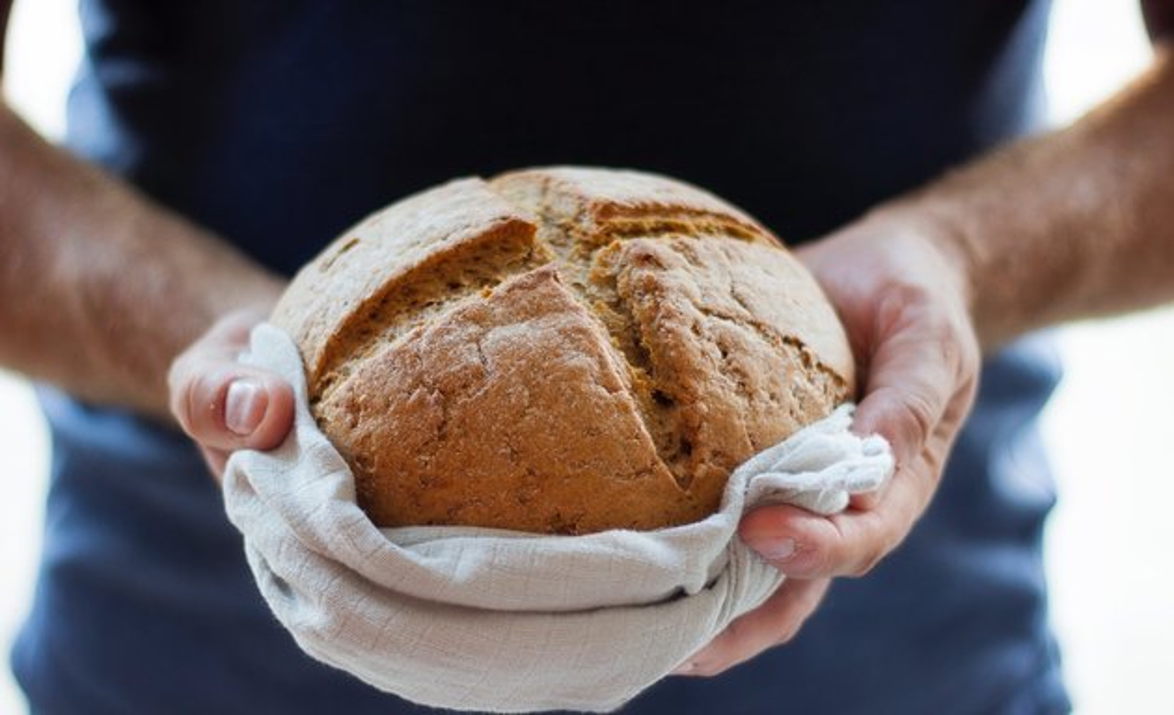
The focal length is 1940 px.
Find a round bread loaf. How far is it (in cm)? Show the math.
Position in the image: (558, 352)
Edges: (306, 358), (843, 347)
Span in the image = √((843 - 306)² + (358 - 347)²) = 537 px
Real span ≈ 19.5 cm
Distance from the camera = focal length · real span / span in the image = 1940 · 19.5 / 537 = 70.4 cm
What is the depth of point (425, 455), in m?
0.683
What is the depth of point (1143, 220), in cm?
95.7
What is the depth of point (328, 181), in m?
0.922
